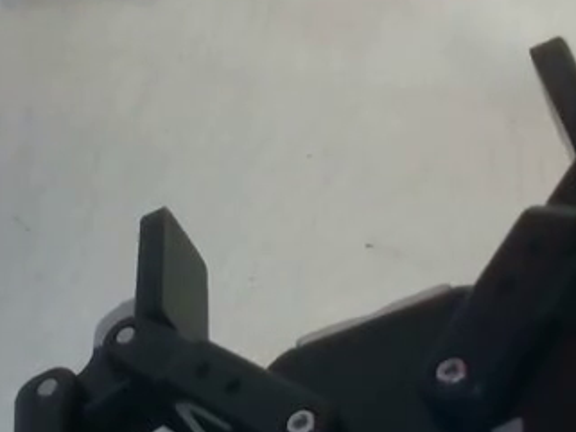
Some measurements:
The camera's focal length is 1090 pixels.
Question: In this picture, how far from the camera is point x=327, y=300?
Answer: 50.0 cm

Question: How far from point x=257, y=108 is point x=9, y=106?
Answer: 9.4 cm

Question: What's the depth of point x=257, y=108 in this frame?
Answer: 42.8 cm

